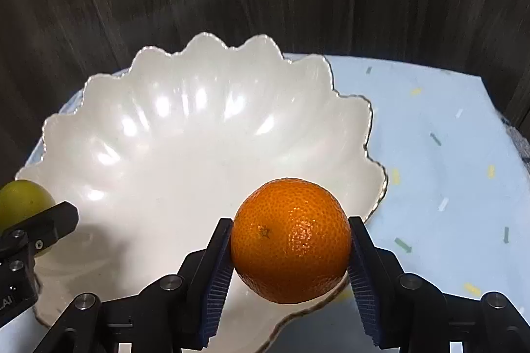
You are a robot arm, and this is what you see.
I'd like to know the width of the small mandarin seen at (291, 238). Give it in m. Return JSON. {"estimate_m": 0.041}
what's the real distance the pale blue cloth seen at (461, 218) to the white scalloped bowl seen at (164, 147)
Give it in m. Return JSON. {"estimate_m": 0.272}
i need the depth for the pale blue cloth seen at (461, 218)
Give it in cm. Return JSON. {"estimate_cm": 21.0}
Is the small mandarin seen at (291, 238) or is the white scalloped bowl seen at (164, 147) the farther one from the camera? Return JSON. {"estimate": "white scalloped bowl"}
